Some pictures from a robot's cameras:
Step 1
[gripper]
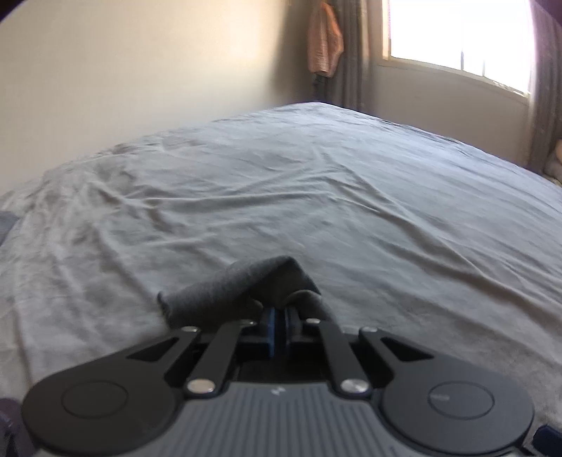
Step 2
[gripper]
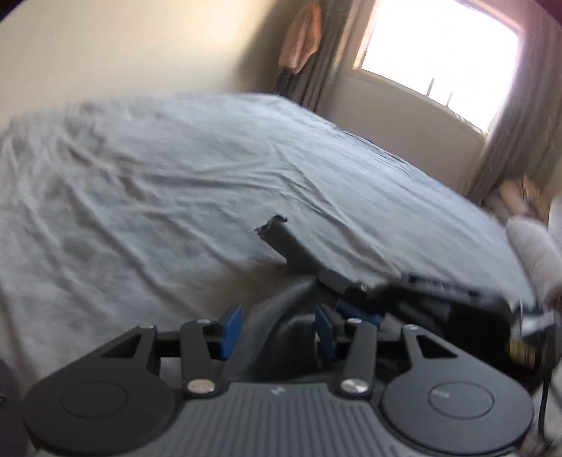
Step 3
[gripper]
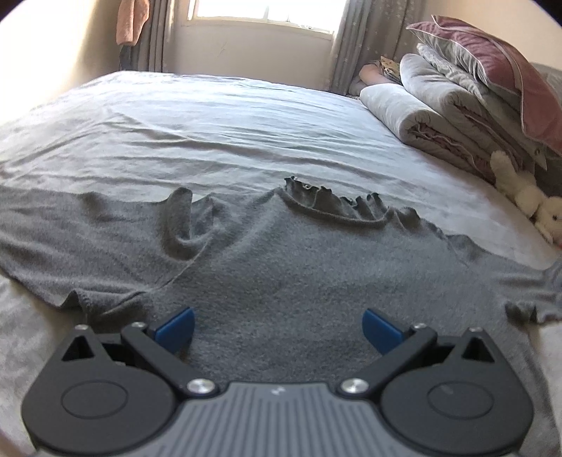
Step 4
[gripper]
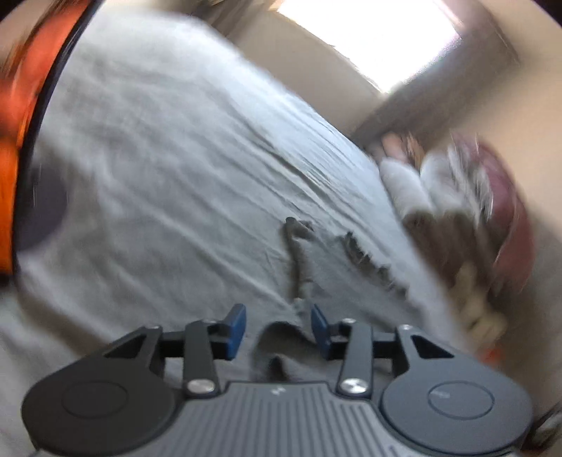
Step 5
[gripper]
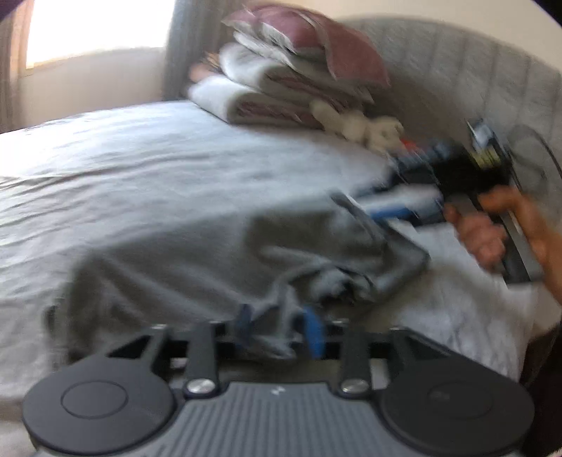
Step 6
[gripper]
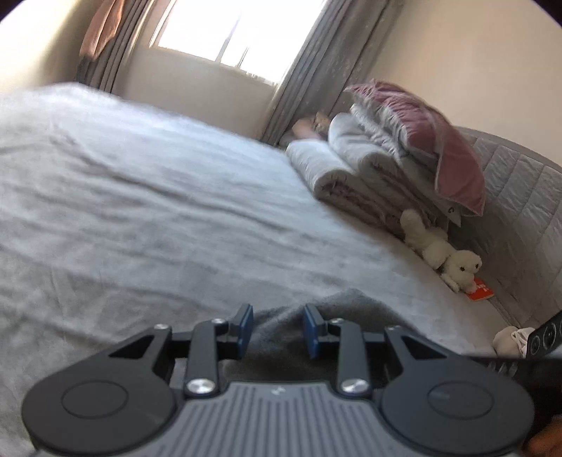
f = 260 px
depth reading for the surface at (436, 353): 7.1 cm.
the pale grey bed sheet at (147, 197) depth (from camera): 34.2 cm.
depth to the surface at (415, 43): 146.2 cm.
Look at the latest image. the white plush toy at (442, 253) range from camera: 66.2 cm.
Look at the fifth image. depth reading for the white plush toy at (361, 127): 74.6 cm.
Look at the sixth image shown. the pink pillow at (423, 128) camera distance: 58.5 cm.
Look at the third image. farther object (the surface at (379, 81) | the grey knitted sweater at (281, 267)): The surface at (379, 81).
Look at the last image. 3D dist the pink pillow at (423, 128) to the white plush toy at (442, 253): 36.3 cm.
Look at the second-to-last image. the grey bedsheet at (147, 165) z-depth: 41.4 cm.
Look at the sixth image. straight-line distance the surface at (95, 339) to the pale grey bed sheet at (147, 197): 25.0 cm.
